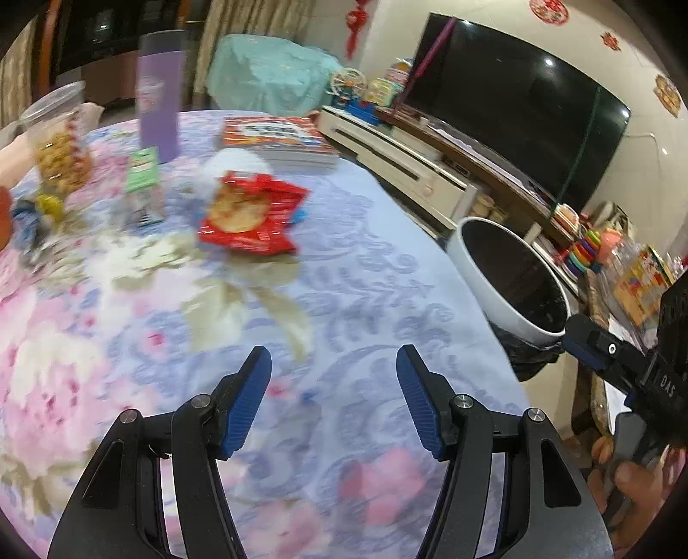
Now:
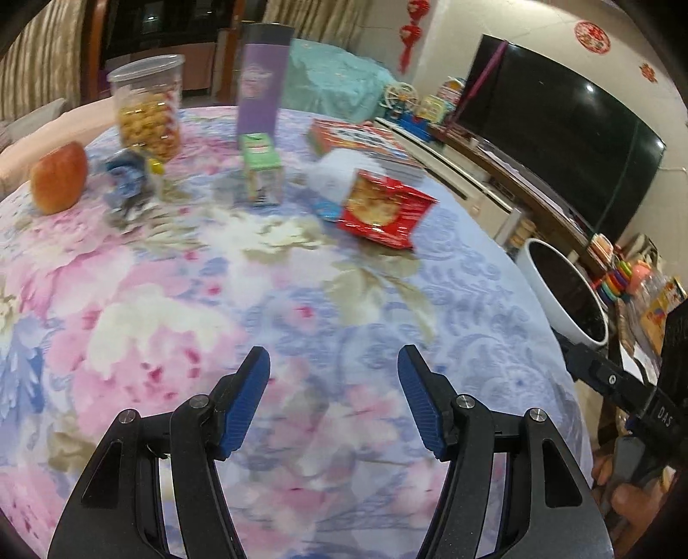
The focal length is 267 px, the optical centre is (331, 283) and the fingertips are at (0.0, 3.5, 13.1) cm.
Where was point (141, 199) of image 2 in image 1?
[41, 240]
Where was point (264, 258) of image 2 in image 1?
[130, 284]
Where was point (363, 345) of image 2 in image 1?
[213, 371]
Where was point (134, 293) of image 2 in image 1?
[38, 330]
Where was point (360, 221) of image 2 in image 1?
[221, 230]
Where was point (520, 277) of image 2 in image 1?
[448, 265]
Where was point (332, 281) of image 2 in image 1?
[190, 302]
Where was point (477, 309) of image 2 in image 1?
[374, 315]
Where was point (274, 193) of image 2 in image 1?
[156, 210]
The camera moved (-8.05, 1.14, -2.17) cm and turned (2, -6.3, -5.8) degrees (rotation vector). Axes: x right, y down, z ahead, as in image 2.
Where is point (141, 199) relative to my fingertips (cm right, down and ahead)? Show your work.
Match in image 1: (41, 240)
Lens distortion: too large to triangulate
Depth by eye ≈ 17.6 cm
Right of the camera ≈ -16.2 cm
Down from the camera ≈ -7.1 cm
From the fingertips = (right, down, depth) - fingertips = (-16.2, -7.1, 17.6) - (0.0, 3.5, 13.1) = (-16.2, -10.6, 4.5) cm
Between the fingers? no
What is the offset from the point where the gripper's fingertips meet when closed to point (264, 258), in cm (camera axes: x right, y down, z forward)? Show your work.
Match in image 1: (130, 284)
Lens distortion: too large to triangulate
Depth by eye ≈ 19.6 cm
Right of the camera ≈ -5.1 cm
Down from the camera ≈ -1.9 cm
From the fingertips = (right, down, depth) - fingertips = (-5.1, -1.9, 19.6) - (0.0, 3.5, 13.1) = (-5.1, -5.4, 6.5) cm
Between the fingers? no
